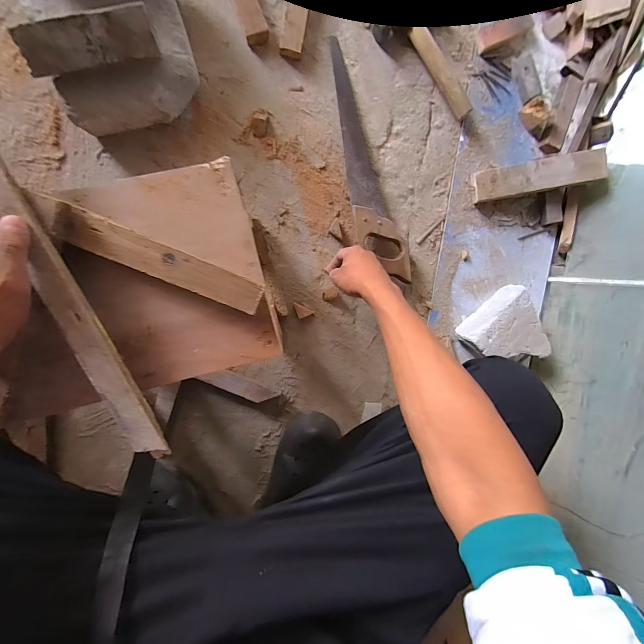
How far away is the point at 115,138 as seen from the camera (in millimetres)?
524

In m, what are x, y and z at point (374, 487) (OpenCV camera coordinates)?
(0.054, 0.172, 0.326)

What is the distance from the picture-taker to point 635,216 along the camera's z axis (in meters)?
0.536

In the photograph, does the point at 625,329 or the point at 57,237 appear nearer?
the point at 57,237

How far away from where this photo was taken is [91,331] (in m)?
0.298

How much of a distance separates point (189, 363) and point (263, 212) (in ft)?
1.054

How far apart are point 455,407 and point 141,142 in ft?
2.037

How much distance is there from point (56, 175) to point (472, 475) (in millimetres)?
727

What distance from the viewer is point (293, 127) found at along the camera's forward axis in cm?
54.7

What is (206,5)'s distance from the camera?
515 mm

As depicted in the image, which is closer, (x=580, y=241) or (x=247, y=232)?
(x=247, y=232)

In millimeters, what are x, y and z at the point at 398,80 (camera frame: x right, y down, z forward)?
(136, -430, 555)

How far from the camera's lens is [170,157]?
0.538 metres

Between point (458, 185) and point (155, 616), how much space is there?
0.717 m

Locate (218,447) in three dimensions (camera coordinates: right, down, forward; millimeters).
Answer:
(-202, 242, 609)

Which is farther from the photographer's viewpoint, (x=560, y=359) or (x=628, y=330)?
(x=560, y=359)

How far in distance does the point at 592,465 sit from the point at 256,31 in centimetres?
94.8

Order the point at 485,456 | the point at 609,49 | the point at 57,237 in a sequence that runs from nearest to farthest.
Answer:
the point at 485,456 → the point at 57,237 → the point at 609,49

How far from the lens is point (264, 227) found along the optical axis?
1.840 ft

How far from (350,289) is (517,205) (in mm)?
405

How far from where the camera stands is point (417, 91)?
56.0 cm

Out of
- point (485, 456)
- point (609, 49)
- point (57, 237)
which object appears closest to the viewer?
point (485, 456)

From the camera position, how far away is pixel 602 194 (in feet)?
1.845
